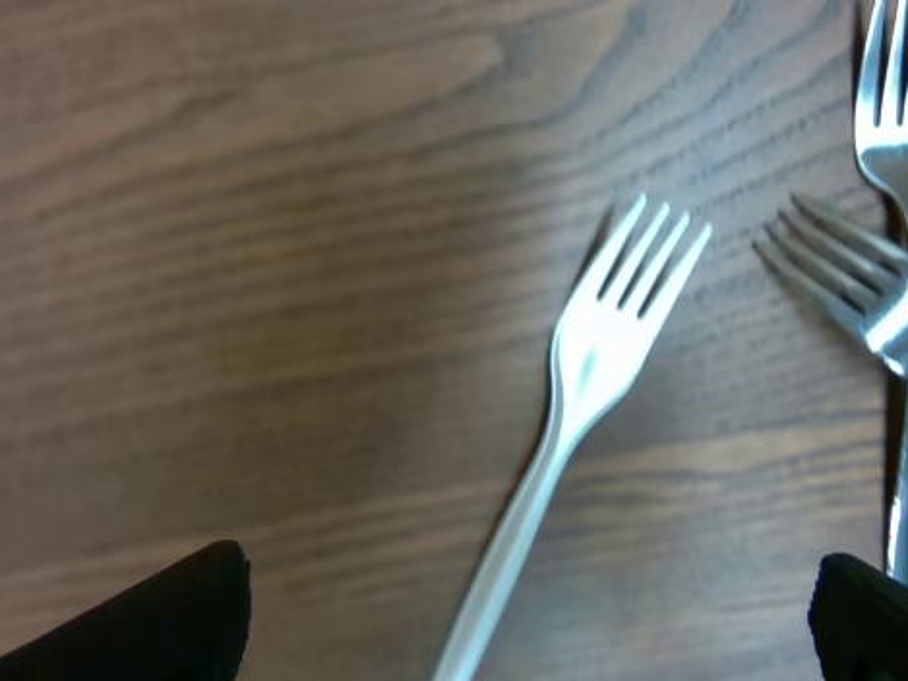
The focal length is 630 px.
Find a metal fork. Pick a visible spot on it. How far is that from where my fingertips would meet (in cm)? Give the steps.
Where the fingertips would meet: at (527, 572), depth ≈ 9.5 cm
Metal fork: at (630, 287), depth ≈ 17.7 cm
Ahead = object depth - fingertip depth = 17.7 - 9.5 = 8.2 cm
Right of the fingertips ≈ 2.8 cm
Down from the fingertips ≈ -5.1 cm
Straight-line distance = √(ahead² + right² + down²) = √(8.2² + 2.8² + (-5.1)²) = 10.1 cm
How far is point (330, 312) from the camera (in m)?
0.18
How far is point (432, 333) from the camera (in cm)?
18.0
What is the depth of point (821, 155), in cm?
17.5
